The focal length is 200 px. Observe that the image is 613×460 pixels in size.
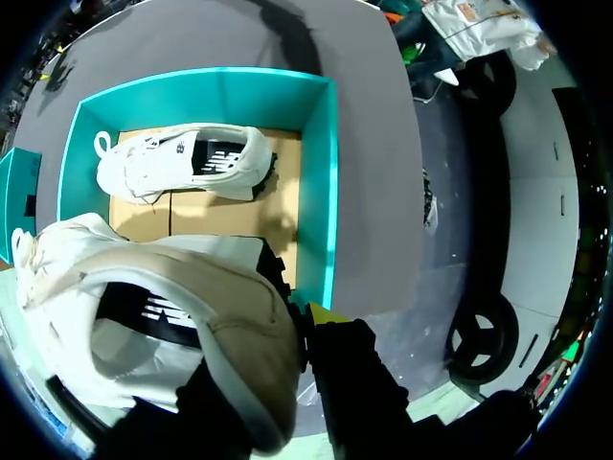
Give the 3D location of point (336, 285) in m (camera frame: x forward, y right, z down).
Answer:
(0.355, 0.066, 0.101)

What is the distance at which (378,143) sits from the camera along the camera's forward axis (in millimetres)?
357

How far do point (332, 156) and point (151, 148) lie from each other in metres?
0.221

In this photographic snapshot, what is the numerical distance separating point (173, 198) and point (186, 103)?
151 mm

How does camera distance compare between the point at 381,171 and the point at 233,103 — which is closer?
the point at 233,103

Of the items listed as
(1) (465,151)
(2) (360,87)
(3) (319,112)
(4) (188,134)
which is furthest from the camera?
(1) (465,151)

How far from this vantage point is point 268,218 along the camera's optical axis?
1.036ft

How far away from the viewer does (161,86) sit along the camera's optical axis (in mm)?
157

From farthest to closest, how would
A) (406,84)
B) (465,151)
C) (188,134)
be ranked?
(465,151) → (406,84) → (188,134)

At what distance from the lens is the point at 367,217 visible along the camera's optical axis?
36.3 centimetres

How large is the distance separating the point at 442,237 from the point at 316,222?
1.689 metres

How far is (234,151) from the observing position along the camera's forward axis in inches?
9.96

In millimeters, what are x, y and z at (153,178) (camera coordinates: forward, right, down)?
(197, -180, -63)

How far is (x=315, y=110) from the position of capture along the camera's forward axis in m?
0.238

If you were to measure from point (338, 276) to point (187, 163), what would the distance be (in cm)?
29.9

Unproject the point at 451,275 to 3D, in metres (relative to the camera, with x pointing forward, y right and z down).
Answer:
(1.510, 1.452, 0.440)

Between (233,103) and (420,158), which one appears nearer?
(233,103)

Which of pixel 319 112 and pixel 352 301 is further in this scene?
pixel 352 301

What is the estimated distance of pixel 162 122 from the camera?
0.796ft

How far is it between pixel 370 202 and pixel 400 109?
24.9 centimetres

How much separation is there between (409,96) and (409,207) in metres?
0.293

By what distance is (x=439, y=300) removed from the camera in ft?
4.900

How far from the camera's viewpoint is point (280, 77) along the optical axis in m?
0.178
